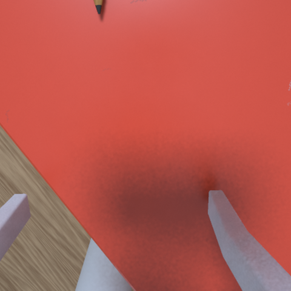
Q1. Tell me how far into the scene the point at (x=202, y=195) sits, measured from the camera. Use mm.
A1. 141 mm.

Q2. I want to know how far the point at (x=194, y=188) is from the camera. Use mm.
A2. Around 139 mm.

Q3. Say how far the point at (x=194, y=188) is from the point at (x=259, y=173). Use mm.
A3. The distance is about 30 mm.

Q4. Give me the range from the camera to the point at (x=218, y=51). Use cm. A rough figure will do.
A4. The depth is 12 cm.

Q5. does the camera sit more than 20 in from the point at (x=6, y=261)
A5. Yep.

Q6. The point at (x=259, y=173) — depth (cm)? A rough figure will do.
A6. The depth is 14 cm.

